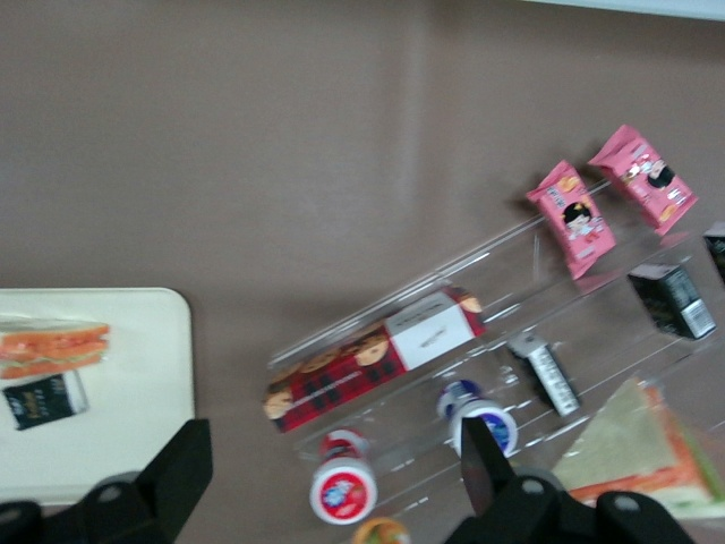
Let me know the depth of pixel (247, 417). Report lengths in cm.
About 54.6cm.

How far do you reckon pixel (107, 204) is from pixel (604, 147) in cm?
About 58.8cm, straight-line.

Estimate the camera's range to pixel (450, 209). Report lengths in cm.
Approximately 53.9cm.

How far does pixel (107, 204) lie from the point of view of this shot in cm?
Roughly 52.2cm.

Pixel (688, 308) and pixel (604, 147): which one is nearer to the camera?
The nearer one is pixel (688, 308).

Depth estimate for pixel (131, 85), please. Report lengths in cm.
51.4cm.

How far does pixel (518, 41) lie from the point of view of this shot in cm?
Looks like 52.9cm.

